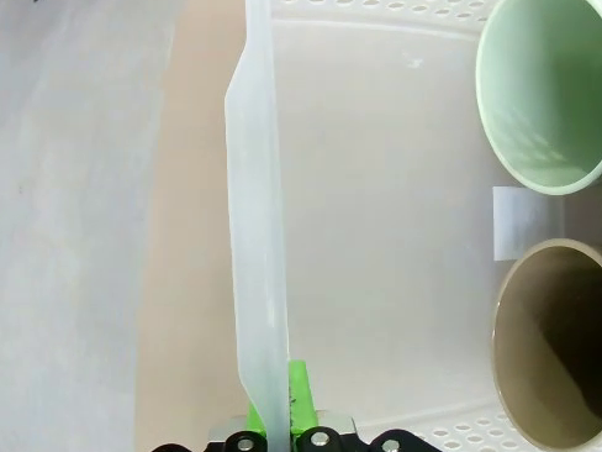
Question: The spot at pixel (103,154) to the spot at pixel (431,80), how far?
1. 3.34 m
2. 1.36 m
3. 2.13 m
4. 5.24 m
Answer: 2.

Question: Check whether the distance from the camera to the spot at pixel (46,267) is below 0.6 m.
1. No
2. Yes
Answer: 1.

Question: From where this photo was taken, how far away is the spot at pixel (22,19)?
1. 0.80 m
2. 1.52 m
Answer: 2.

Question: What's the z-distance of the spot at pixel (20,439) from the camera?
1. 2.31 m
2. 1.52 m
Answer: 2.

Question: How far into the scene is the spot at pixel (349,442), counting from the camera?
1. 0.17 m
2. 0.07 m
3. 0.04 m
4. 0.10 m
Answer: 4.

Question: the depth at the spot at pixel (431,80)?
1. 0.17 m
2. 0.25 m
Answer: 2.

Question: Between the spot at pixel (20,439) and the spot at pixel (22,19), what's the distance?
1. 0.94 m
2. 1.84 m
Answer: 2.

